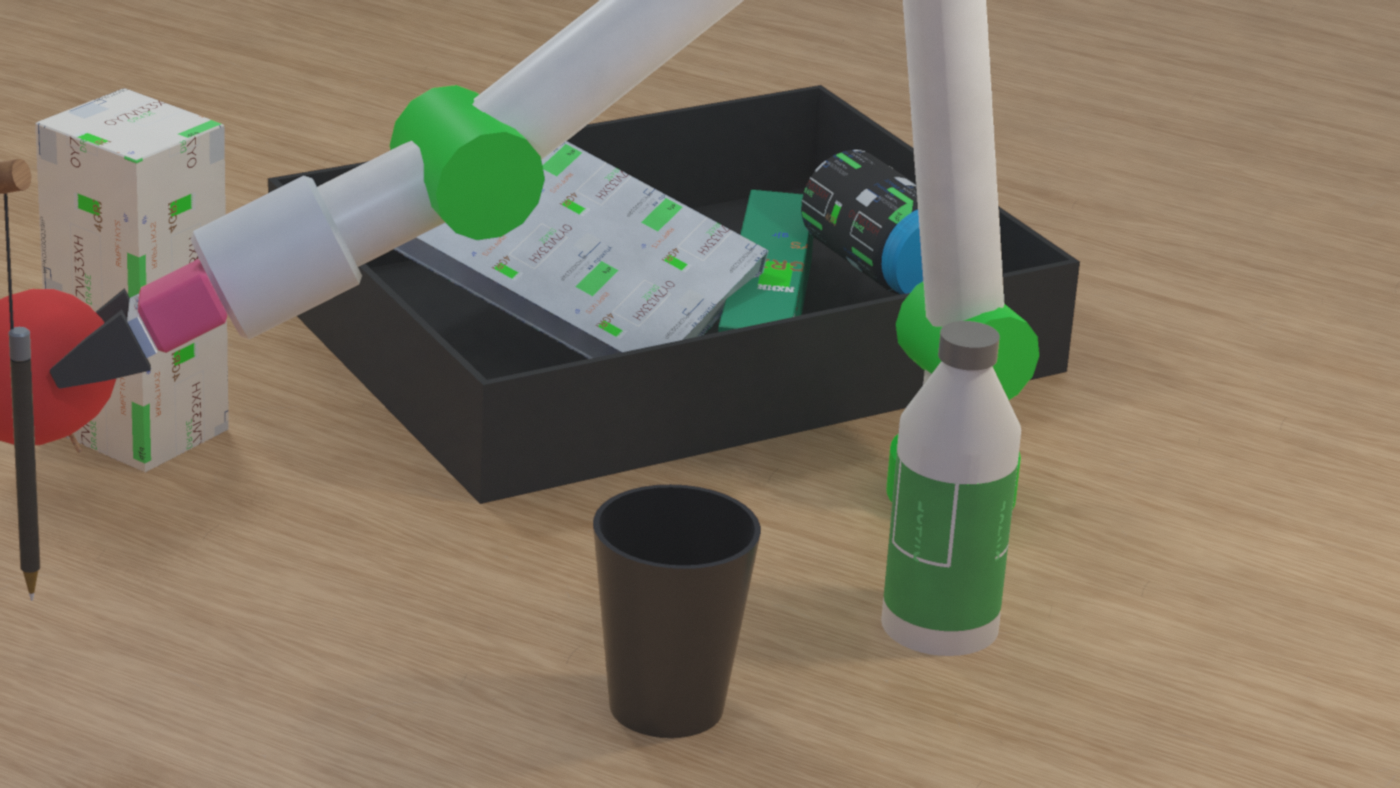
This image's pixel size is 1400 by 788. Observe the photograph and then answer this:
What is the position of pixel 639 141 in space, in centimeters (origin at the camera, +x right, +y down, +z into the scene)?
(-4.0, -16.5, 213.8)

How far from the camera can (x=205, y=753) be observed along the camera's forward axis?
5.222ft

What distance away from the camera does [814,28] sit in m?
2.497

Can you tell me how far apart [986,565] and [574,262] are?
0.375 meters

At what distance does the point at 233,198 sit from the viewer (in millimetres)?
2165

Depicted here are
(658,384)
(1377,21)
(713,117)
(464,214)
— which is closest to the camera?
(464,214)

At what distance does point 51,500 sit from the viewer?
1800 mm

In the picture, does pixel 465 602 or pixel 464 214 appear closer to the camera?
pixel 464 214

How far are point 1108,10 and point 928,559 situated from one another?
3.229 feet

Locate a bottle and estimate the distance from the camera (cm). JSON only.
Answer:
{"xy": [952, 501], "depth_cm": 166.5}

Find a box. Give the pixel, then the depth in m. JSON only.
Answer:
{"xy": [131, 235], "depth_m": 1.768}

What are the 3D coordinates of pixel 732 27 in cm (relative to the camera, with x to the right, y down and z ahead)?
(2.5, -27.9, 249.0)

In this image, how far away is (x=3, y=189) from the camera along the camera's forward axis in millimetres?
1328

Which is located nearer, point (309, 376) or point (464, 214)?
point (464, 214)

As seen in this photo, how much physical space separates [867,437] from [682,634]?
35.7 cm

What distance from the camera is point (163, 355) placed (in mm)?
1813

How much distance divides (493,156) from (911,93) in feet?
0.897

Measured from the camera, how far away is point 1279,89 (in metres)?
2.437

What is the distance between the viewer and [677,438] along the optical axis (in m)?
1.873
